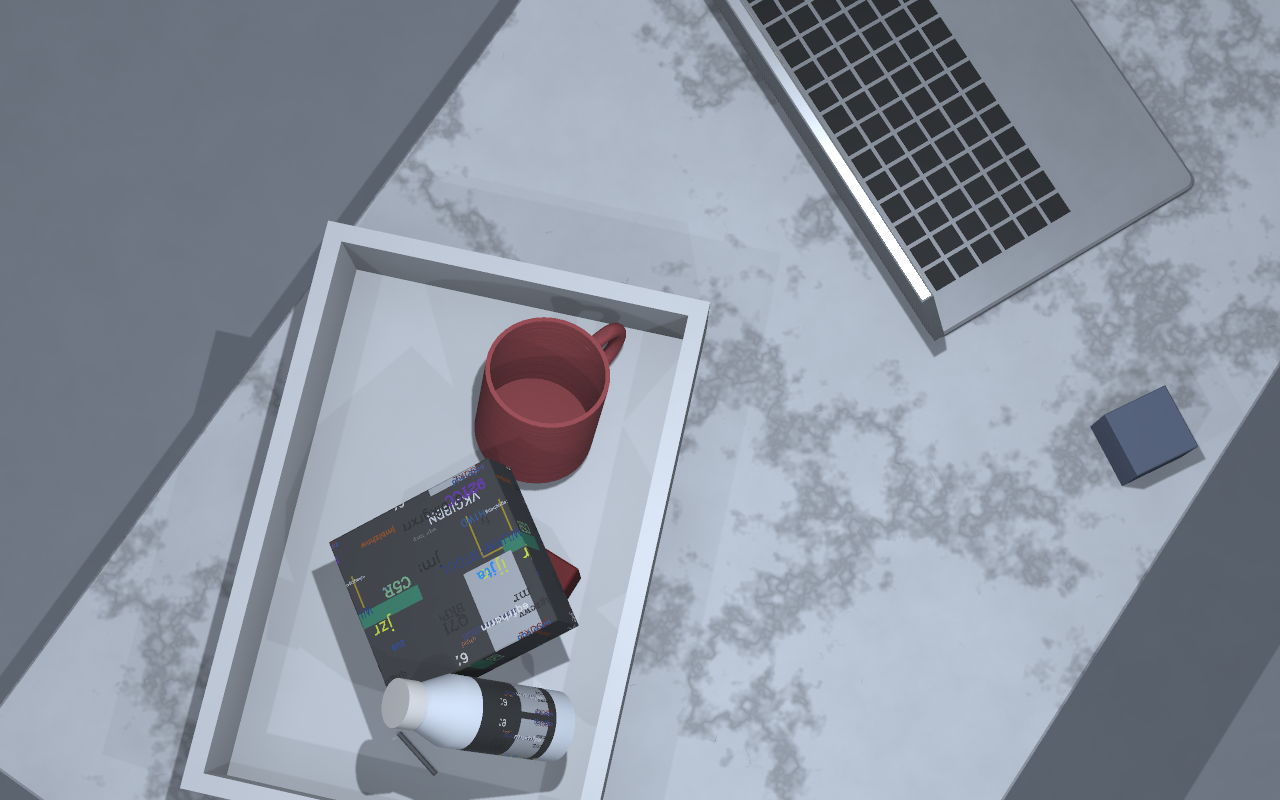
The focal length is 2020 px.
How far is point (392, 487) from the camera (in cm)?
137.9
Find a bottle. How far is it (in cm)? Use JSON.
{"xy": [482, 716], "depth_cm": 122.2}
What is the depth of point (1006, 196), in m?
1.41
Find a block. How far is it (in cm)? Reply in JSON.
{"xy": [1143, 435], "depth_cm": 134.0}
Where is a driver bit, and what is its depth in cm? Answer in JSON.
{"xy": [417, 753], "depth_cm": 134.0}
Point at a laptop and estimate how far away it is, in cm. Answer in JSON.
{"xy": [964, 136], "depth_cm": 141.6}
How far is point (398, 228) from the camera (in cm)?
141.8
